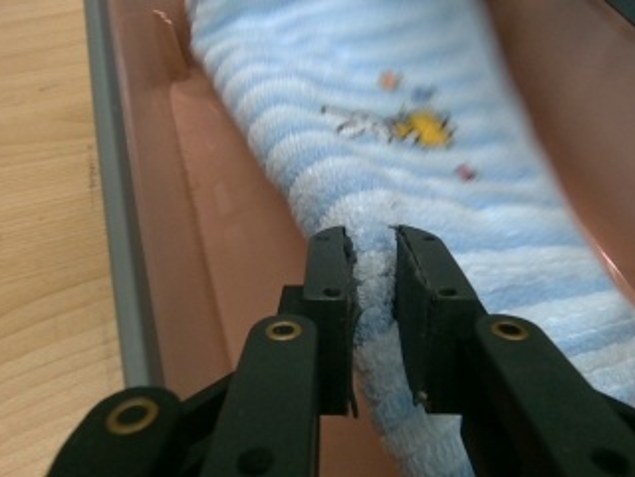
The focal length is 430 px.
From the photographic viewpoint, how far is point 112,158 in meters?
0.112

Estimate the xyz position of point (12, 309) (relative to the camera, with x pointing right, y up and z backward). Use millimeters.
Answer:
(-129, -30, -184)

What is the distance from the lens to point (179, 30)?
0.234 metres

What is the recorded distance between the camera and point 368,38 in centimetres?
19.8

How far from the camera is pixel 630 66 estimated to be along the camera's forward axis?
16.3 centimetres

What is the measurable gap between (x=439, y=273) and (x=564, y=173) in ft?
0.522

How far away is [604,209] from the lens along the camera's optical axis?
7.46 inches

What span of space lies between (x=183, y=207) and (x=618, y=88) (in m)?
0.190

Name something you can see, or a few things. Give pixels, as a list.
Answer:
- blue striped towel (461, 199)

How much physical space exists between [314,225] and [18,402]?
0.135 metres

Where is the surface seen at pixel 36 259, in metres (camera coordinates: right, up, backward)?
(-0.126, -0.009, -0.196)

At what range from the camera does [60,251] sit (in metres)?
0.198

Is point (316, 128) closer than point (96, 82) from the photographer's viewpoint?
No

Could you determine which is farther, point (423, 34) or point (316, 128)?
point (423, 34)

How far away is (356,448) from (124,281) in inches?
4.00

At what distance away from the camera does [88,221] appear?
8.10 inches

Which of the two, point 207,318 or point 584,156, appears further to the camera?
point 584,156

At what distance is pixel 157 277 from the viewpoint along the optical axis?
0.364 ft
